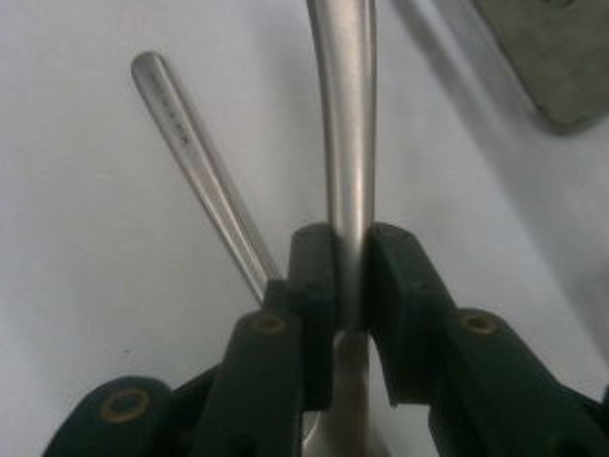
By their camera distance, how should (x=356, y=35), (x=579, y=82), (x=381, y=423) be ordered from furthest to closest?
(x=381, y=423) → (x=579, y=82) → (x=356, y=35)

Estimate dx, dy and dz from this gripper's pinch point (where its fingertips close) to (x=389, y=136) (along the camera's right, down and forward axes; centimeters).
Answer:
(1.9, -3.9, 3.4)

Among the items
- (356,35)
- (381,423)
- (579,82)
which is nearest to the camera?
(356,35)

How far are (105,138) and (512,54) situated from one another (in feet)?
0.477

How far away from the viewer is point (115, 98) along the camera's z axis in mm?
150

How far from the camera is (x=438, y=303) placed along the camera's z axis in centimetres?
6.9

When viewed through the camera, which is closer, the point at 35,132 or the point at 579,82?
the point at 579,82

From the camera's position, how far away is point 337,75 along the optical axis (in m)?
0.086

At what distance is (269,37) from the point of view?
0.491ft

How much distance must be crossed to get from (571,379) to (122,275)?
0.522 ft

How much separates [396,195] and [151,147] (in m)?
0.089

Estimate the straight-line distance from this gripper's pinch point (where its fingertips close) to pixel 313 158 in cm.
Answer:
4.7

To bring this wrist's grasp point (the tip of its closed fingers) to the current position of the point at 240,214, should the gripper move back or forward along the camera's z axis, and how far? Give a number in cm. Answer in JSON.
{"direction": "forward", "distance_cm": 3.2}

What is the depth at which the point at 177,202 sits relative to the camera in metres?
0.147

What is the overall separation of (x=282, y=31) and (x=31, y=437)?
16.7 centimetres

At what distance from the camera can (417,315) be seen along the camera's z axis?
6.9cm

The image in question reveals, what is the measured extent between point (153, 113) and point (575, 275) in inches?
6.27

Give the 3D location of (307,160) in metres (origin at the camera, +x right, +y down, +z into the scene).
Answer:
(0.001, -0.024, 0.146)

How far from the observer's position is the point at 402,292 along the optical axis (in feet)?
0.230

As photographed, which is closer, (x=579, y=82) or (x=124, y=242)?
(x=579, y=82)

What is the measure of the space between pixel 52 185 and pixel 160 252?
0.151 feet

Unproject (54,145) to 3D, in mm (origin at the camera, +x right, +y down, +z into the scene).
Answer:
(-89, -30, 149)

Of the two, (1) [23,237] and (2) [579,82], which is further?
(1) [23,237]

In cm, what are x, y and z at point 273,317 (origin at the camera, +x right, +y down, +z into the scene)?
(-0.5, 1.5, 6.8)

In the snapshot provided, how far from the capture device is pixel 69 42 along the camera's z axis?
0.152 metres

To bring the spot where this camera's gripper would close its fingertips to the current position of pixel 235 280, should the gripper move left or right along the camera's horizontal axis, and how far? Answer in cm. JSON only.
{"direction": "left", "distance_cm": 3.5}

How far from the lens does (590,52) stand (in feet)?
0.356
